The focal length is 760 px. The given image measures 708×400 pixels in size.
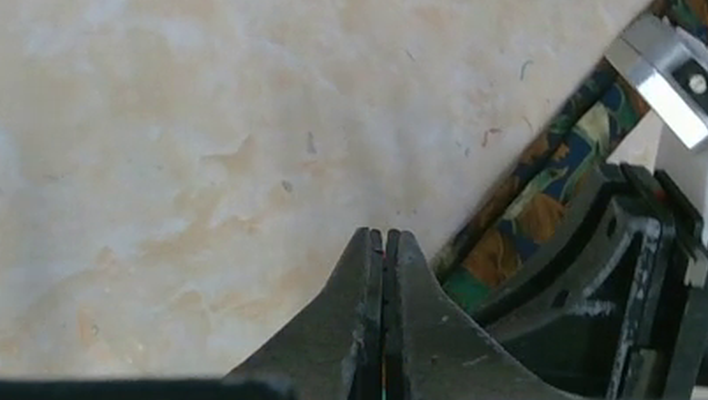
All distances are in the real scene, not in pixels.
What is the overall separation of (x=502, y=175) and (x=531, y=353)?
165 millimetres

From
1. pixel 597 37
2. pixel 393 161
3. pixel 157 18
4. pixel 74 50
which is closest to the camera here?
pixel 74 50

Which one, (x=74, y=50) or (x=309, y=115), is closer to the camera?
(x=74, y=50)

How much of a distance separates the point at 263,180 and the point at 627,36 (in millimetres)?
158

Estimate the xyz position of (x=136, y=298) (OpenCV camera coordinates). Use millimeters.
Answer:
(-78, 35, 280)

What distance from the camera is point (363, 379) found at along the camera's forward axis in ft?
0.272

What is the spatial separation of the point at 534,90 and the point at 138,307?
0.961 ft

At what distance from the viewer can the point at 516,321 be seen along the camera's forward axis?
288 millimetres

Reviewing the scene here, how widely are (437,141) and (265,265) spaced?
13.1 centimetres

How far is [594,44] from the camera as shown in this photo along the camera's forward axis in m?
0.535

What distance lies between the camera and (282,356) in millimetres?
88

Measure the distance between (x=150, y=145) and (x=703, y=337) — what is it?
0.212 meters

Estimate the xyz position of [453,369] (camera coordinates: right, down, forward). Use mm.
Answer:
(11, 18, 84)

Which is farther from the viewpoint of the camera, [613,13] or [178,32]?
[613,13]

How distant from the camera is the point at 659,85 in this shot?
24.4 centimetres

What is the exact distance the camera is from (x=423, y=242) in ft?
1.254

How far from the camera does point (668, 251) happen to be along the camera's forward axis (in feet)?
0.838

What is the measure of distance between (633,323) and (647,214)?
40 mm

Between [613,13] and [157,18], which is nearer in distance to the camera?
[157,18]

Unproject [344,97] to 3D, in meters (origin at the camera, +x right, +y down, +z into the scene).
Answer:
(-0.004, -0.050, 0.366)

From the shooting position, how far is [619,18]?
1.868 ft

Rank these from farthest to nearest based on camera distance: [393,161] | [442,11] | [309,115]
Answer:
[442,11] → [393,161] → [309,115]

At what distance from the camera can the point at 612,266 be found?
26.0cm
